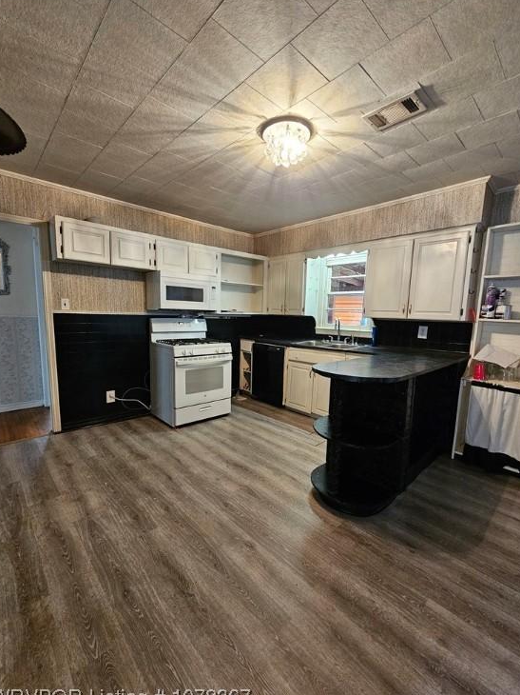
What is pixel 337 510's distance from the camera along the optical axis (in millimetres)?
2021

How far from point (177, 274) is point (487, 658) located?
12.1 feet

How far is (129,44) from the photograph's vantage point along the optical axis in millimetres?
1440

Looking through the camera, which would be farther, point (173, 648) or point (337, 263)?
point (337, 263)

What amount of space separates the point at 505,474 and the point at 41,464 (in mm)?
3909

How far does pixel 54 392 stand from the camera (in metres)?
3.13

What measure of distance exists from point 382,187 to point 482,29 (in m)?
1.60

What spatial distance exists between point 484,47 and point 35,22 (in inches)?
78.7

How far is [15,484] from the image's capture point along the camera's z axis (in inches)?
87.9

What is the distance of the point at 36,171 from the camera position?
2748 mm

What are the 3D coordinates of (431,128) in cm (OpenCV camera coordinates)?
(111, -142, 199)

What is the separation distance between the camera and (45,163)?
2.58 metres

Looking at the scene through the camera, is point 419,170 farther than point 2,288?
No

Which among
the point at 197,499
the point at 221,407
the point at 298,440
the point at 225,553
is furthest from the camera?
the point at 221,407

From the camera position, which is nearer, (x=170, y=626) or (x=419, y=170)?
(x=170, y=626)

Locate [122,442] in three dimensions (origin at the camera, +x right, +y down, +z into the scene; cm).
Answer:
(-138, 94, 299)

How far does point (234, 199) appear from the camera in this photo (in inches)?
130

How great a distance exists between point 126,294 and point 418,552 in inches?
141

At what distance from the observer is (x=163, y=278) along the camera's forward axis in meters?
3.48

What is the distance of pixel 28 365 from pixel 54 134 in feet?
9.89

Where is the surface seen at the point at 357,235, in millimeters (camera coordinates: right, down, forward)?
(1141, -1302, 3556)

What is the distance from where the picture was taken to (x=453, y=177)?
105 inches

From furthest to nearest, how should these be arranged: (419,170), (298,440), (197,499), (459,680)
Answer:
(298,440), (419,170), (197,499), (459,680)
